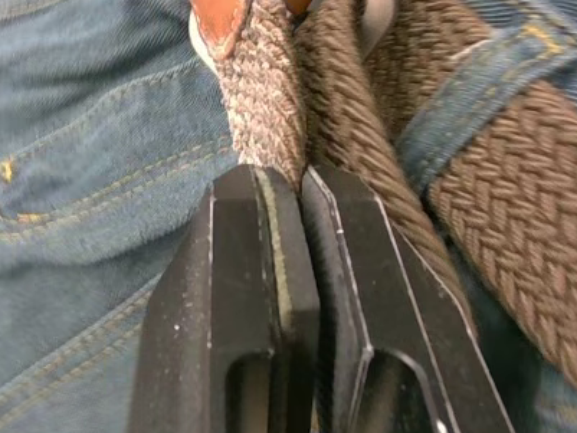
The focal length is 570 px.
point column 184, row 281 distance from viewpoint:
6.7 centimetres
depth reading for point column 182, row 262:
7.0 centimetres
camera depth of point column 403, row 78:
11.7 centimetres
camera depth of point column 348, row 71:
10.2 centimetres
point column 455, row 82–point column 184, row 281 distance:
7.4 centimetres
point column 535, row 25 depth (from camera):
11.4 centimetres
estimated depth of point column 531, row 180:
10.7 centimetres
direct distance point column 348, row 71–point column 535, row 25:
4.2 centimetres
